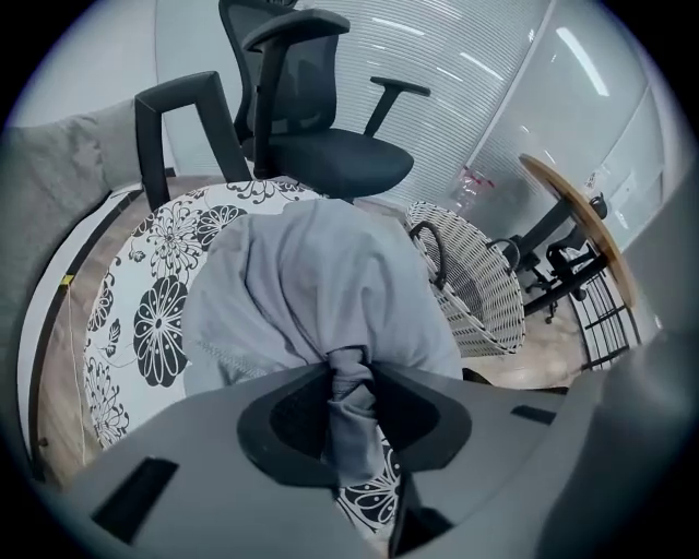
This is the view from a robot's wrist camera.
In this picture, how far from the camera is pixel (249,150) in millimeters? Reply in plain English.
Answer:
About 390 mm from the camera.
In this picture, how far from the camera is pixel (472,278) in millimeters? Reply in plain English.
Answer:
About 518 mm from the camera.
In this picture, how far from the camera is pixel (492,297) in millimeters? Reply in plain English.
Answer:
About 425 mm from the camera.
